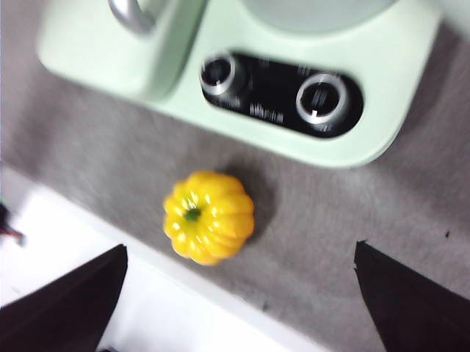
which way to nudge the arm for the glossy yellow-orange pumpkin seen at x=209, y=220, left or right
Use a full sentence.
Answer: Compared with the jaws, the glossy yellow-orange pumpkin seen at x=209, y=220 is off to the left.
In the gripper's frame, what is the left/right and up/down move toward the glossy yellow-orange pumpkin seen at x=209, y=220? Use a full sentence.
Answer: The alignment correction needed for the glossy yellow-orange pumpkin seen at x=209, y=220 in the gripper's own frame is 2.7cm to the left and 6.4cm down.
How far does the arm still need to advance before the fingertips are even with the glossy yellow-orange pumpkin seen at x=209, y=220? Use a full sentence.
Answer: Along where the gripper points, the separation between its tips and the glossy yellow-orange pumpkin seen at x=209, y=220 is 14.1cm.
